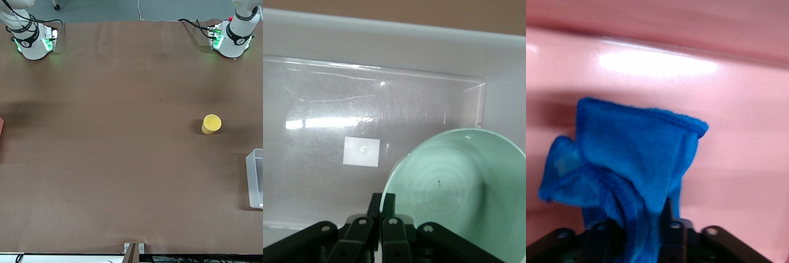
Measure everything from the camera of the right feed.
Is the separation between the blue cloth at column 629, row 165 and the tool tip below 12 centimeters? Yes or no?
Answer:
yes
